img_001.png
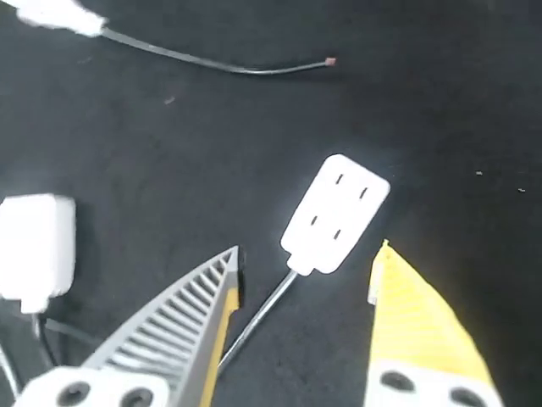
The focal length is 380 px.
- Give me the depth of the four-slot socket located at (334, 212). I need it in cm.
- That's 17.8cm.
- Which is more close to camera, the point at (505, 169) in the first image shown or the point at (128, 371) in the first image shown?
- The point at (128, 371) in the first image shown is closer to the camera.
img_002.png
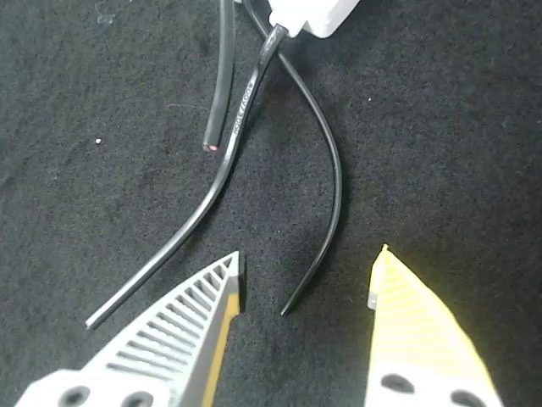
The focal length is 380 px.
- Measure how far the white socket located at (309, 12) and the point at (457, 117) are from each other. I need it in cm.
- Estimated: 6.3cm.
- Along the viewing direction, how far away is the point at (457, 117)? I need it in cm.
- Its depth is about 13.5cm.
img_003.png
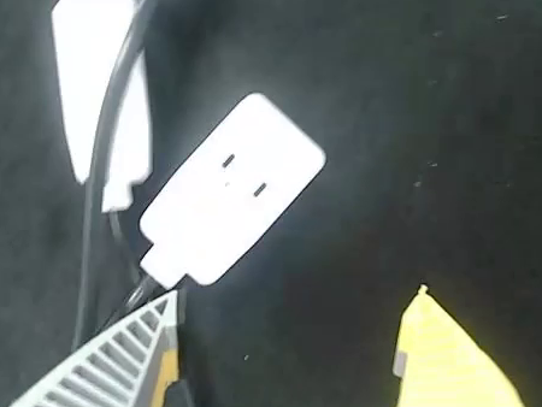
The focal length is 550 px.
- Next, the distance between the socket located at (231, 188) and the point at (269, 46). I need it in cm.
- Roughly 5.2cm.
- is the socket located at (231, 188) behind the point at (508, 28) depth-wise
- no
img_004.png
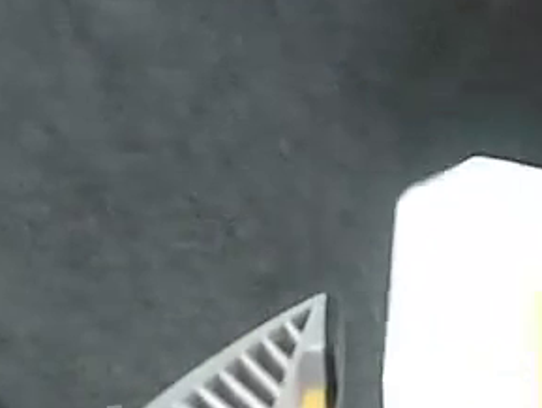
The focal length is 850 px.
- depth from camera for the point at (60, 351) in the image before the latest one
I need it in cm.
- About 16.1cm from the camera.
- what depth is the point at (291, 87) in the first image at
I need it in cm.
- About 19.5cm.
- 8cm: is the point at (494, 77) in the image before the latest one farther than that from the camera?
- yes
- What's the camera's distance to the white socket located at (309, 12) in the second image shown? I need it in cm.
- About 13.1cm.
